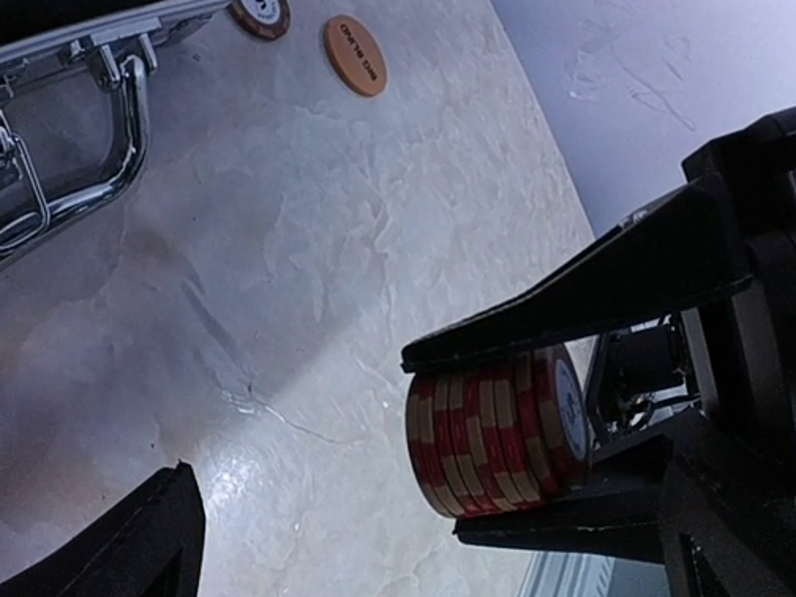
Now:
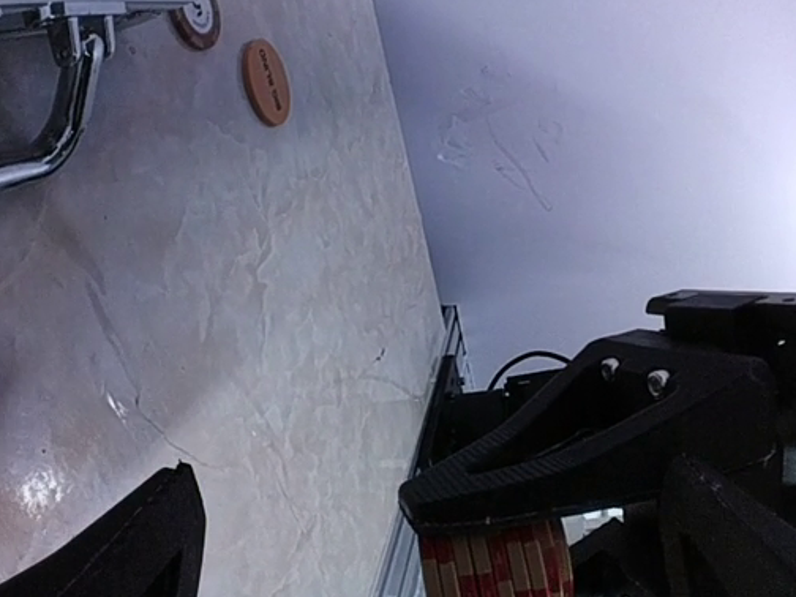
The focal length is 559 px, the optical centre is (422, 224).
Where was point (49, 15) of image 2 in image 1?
[80, 49]
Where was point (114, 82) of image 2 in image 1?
[182, 91]
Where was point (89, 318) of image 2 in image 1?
[188, 316]
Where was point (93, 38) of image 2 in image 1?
[131, 59]
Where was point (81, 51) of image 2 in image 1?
[120, 73]
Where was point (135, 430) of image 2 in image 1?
[250, 416]
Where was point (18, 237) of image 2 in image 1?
[104, 254]
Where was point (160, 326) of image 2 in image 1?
[268, 312]
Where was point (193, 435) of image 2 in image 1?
[316, 413]
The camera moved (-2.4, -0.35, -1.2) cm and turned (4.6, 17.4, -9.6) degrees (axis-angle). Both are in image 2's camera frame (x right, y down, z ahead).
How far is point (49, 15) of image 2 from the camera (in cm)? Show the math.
Same point in image 1: (80, 49)
Lens distortion: too large to triangulate
Depth ≈ 10.4 cm
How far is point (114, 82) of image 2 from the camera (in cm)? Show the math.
Same point in image 1: (182, 91)
Lens distortion: too large to triangulate
Depth ≈ 16.5 cm
